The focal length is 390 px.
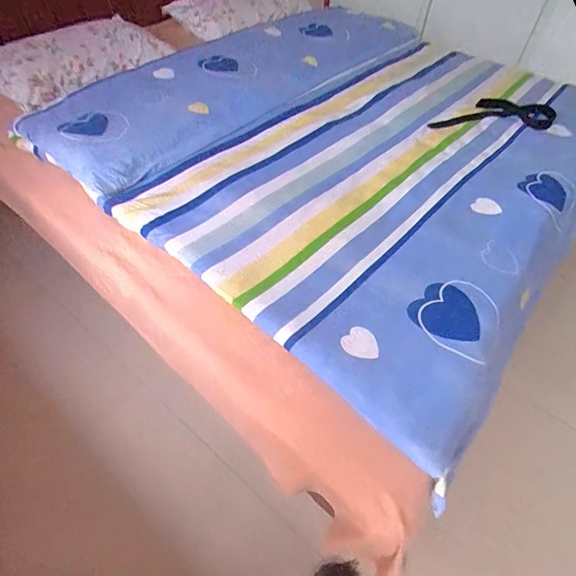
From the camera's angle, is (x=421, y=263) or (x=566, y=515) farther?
(x=566, y=515)

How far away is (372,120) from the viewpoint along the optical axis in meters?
1.391

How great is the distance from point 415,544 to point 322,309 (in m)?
1.214

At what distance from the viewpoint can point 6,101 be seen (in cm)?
142.2

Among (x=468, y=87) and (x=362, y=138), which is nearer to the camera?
(x=362, y=138)

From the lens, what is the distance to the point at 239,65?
154.1 cm

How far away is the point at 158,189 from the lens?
1089mm

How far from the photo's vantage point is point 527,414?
1.634 metres

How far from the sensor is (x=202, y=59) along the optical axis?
4.880ft

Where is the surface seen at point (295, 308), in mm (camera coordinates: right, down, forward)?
(16, 42, 810)

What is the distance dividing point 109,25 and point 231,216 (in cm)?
116.0

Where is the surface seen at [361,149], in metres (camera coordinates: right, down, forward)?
(0.239, -0.450, 1.257)

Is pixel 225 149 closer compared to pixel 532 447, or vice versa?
pixel 225 149

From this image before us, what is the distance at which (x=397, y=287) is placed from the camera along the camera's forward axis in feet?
2.844

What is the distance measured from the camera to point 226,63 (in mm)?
1512

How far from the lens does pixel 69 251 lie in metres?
1.298

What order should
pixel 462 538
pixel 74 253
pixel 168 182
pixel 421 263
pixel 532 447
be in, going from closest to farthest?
1. pixel 421 263
2. pixel 168 182
3. pixel 74 253
4. pixel 462 538
5. pixel 532 447

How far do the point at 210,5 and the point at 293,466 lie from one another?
215.8cm

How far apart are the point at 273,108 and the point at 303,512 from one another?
1345 millimetres

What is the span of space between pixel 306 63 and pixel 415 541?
196.0cm

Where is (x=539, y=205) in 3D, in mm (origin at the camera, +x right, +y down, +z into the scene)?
(710, -234, 1093)

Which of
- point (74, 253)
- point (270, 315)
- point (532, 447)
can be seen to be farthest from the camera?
point (532, 447)

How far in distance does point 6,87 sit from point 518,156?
1802 mm
